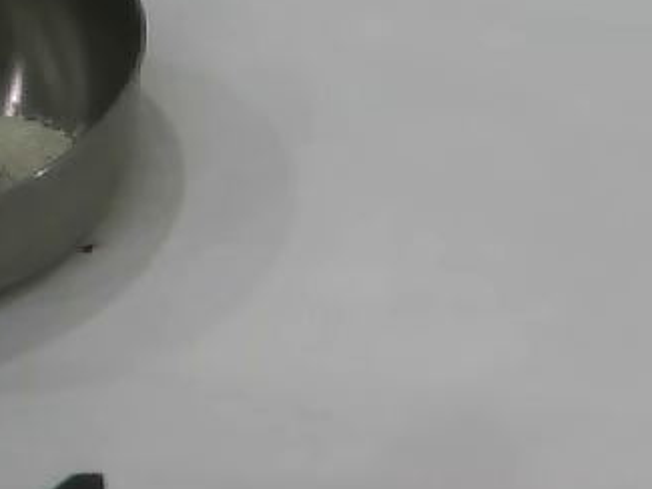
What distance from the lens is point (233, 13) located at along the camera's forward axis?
23.64 inches

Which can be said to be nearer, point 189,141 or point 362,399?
point 362,399

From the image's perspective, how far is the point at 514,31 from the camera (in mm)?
572

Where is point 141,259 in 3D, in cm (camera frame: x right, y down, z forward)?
(-8.2, 0.7, 46.9)

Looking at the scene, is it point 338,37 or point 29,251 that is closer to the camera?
point 29,251

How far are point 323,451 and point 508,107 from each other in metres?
0.223

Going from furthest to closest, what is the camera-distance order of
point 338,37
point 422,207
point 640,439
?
point 338,37, point 422,207, point 640,439

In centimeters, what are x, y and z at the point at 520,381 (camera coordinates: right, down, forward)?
(7.8, 5.5, 40.8)

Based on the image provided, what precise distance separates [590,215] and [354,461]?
0.553 ft

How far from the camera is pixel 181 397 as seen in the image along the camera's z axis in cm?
41.5

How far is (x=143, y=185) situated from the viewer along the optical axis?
50.3cm

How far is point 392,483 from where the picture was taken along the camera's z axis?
380mm

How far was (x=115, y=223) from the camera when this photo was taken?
1.595 ft

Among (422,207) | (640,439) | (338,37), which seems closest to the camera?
(640,439)

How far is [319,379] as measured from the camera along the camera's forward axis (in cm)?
41.6

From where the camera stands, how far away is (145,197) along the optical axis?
0.496 m

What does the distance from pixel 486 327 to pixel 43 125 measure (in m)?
0.243

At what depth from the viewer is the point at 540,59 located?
0.553 m

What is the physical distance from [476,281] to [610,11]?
0.728 ft

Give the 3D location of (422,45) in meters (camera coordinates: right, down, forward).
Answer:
(0.053, -0.110, 0.568)

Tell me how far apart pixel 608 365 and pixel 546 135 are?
0.474 ft

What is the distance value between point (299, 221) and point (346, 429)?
11.7cm
